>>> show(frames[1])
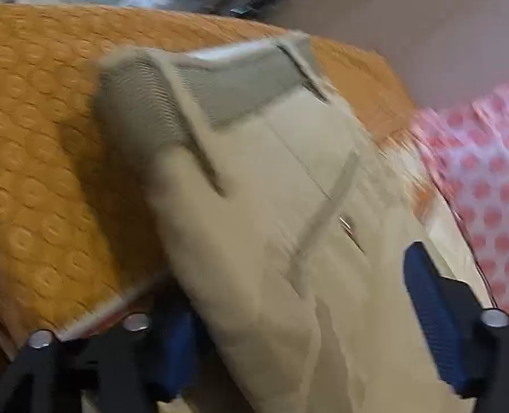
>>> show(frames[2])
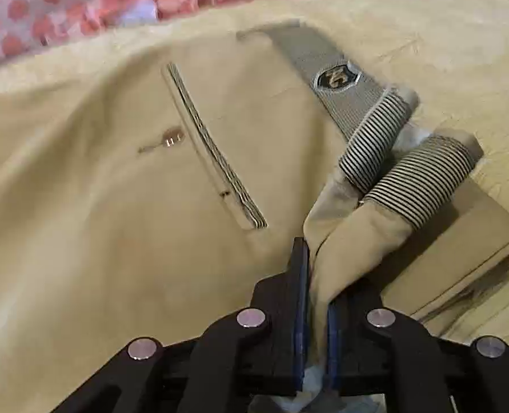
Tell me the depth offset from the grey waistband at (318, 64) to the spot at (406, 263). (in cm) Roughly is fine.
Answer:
-7
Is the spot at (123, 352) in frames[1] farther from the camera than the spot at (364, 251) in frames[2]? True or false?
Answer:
false
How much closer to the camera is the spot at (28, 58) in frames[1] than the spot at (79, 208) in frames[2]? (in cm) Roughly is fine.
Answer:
4
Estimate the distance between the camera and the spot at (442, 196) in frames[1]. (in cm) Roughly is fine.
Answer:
44
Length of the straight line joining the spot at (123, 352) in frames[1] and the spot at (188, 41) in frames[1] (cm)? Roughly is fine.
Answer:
16
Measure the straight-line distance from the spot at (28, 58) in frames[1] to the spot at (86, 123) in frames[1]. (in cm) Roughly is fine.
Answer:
4
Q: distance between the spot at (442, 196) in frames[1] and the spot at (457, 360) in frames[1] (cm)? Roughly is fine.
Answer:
43
